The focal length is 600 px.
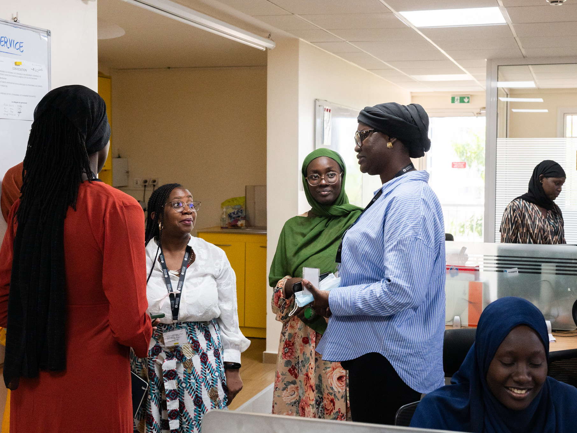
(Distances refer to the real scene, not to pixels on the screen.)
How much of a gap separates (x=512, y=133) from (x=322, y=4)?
277cm

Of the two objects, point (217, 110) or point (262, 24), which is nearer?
point (262, 24)

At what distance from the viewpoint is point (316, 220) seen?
2.82 metres

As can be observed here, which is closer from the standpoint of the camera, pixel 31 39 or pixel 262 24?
pixel 31 39

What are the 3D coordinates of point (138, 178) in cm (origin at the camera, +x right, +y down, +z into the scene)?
(-169, -44, 679)

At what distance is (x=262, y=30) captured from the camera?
15.7 feet

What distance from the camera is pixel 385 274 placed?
1669 mm

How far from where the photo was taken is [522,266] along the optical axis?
133 inches

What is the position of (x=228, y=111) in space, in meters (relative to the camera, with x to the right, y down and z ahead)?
(-0.66, -1.14, 6.54)

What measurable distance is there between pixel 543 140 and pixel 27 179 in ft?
17.0

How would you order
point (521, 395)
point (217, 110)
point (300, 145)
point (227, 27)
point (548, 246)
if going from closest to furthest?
point (521, 395), point (548, 246), point (227, 27), point (300, 145), point (217, 110)

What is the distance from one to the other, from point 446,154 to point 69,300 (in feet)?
28.1

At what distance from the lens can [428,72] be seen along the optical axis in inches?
277

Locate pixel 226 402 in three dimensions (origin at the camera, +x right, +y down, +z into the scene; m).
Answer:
(-0.24, 0.73, 2.36)

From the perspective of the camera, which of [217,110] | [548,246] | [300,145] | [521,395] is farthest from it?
[217,110]

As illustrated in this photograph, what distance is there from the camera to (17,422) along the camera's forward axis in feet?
5.20

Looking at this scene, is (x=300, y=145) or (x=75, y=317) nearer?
(x=75, y=317)

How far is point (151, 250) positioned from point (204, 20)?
185 cm

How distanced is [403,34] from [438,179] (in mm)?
4911

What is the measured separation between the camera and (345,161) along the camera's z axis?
6466mm

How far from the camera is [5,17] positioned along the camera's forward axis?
2288mm

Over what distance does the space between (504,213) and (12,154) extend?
3.50 meters

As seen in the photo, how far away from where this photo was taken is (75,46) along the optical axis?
2.67 meters
